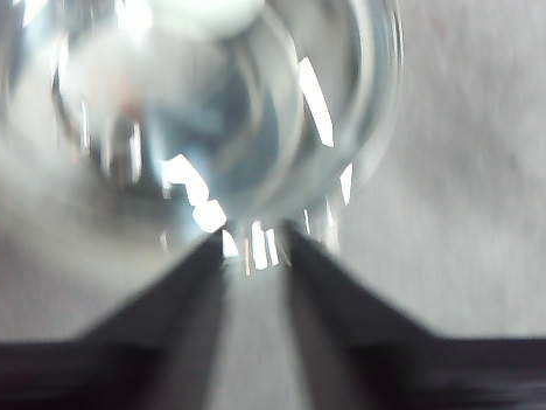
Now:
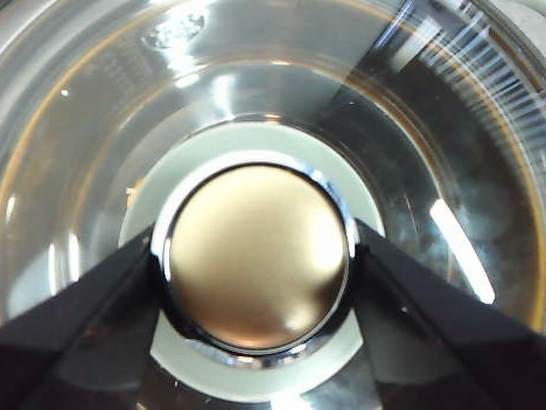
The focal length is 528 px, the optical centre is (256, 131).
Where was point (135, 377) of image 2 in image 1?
on the gripper
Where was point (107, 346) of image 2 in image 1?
on the gripper
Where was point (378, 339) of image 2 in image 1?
on the gripper
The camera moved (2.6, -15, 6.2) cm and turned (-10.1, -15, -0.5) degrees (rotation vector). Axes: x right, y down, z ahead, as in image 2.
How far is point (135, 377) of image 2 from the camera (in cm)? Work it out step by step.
In image 1: it moves with the camera, so can't triangulate
Depth ≈ 10.4 cm
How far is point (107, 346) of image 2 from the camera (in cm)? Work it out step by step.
In image 1: it moves with the camera, so can't triangulate
Depth ≈ 9.0 cm
